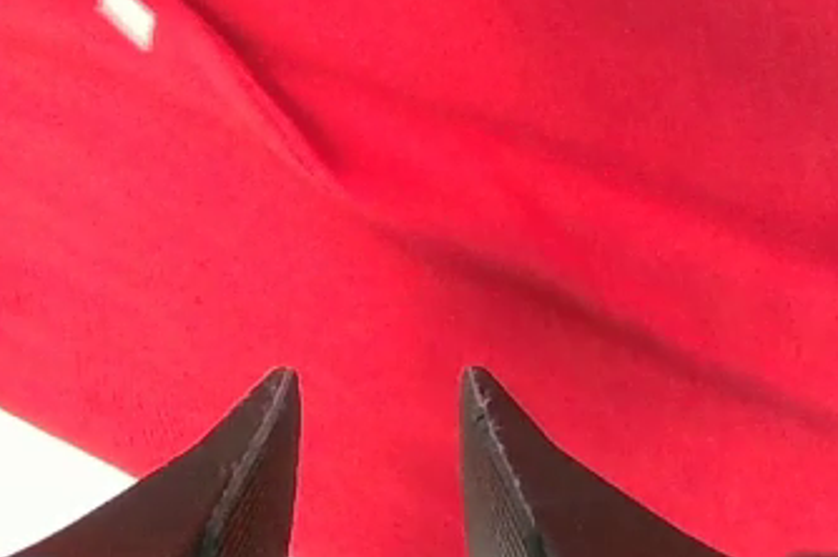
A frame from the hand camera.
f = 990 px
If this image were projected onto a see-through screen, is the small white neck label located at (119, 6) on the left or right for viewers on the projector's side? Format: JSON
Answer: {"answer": "left"}
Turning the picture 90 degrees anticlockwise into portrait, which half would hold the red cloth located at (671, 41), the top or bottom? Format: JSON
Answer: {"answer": "top"}
